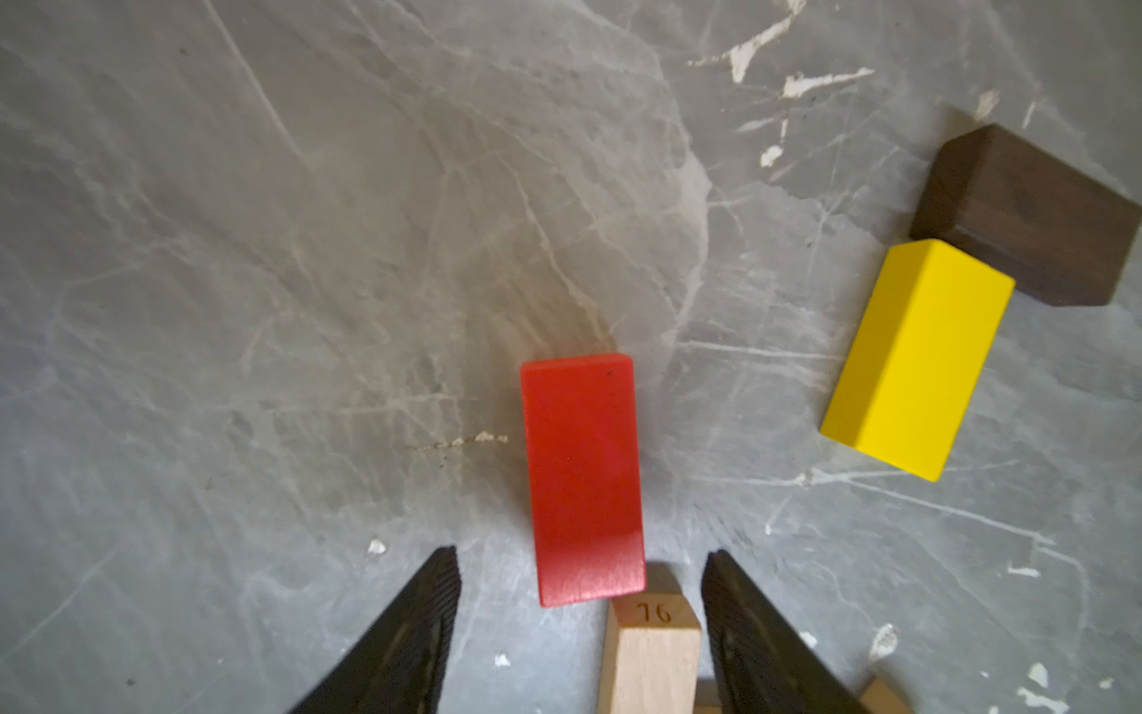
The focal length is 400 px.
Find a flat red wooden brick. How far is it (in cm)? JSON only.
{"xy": [581, 475], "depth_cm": 10.4}
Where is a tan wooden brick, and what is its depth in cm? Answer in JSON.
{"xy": [652, 655], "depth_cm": 11.1}
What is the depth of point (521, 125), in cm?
11.0
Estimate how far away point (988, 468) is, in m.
0.136
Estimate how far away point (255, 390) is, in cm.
10.7
